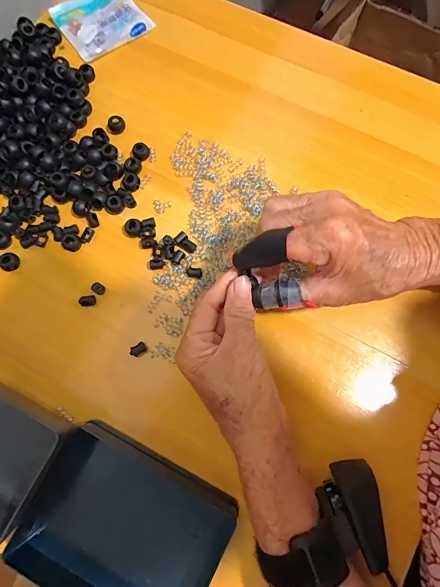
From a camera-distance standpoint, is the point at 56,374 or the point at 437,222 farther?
the point at 56,374

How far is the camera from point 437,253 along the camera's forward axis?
0.795ft

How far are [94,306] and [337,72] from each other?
0.363 metres

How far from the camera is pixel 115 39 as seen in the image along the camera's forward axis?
0.408 meters

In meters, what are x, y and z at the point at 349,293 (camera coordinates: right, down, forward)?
(0.089, 0.000, 0.240)

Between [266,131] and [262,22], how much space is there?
0.142m

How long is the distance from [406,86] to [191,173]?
0.256 metres

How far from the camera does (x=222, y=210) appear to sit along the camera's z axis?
1.152 feet

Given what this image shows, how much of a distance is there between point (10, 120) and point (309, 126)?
0.312 m

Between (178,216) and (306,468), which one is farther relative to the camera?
(178,216)

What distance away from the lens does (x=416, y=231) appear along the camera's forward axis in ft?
0.819

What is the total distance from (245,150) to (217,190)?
0.188 ft

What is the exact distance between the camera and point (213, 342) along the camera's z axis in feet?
0.876

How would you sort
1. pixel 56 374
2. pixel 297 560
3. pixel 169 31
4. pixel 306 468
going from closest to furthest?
pixel 297 560 → pixel 306 468 → pixel 56 374 → pixel 169 31

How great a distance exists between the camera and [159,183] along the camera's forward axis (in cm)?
36.3

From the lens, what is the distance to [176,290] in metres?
0.335

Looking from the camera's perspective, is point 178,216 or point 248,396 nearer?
point 248,396

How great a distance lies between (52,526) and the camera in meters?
0.303

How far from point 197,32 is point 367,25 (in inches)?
20.69

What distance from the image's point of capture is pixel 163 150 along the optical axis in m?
0.371

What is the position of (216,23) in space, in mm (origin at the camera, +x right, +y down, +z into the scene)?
(-4, -318, 405)

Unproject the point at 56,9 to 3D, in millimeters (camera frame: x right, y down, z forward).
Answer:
(-196, -342, 419)

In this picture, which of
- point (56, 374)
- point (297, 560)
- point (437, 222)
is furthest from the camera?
point (56, 374)
